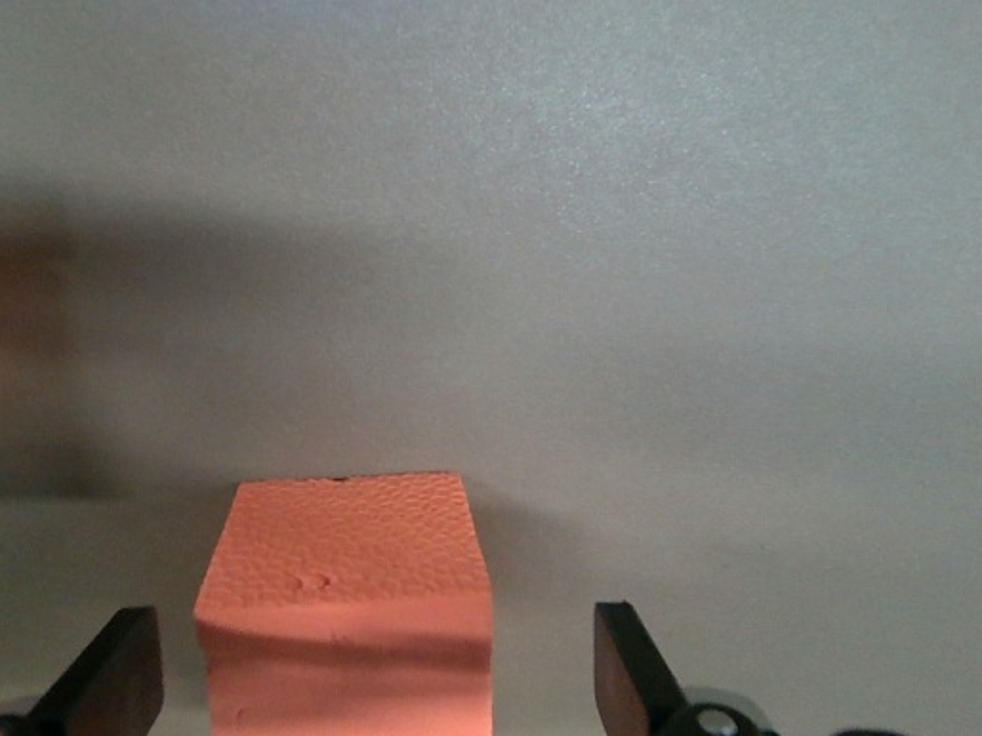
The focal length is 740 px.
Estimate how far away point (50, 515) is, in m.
0.195
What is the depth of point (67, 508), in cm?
19.5
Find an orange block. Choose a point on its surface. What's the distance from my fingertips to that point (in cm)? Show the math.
Where the fingertips would meet: pixel (379, 616), depth ≈ 16.4 cm
Orange block: pixel (344, 607), depth ≈ 14.4 cm
Ahead = object depth - fingertip depth = 14.4 - 16.4 = -2.0 cm
Right of the fingertips ≈ -0.6 cm
Down from the fingertips ≈ -0.9 cm
Total distance = √(ahead² + right² + down²) = √((-2.0)² + (-0.6)² + (-0.9)²) = 2.3 cm
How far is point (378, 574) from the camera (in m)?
0.153
